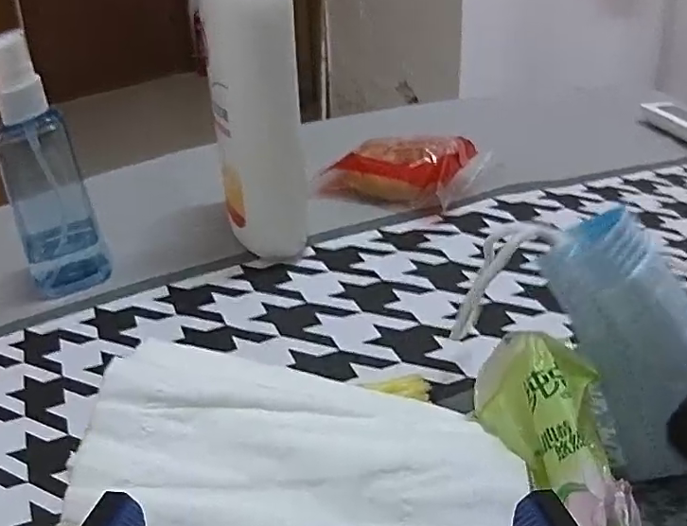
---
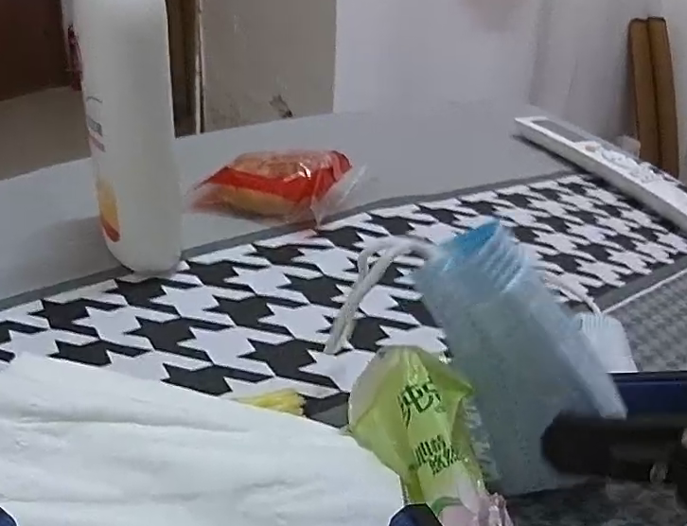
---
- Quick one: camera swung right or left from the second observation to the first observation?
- left
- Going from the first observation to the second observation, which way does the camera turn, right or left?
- right
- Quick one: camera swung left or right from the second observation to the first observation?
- left
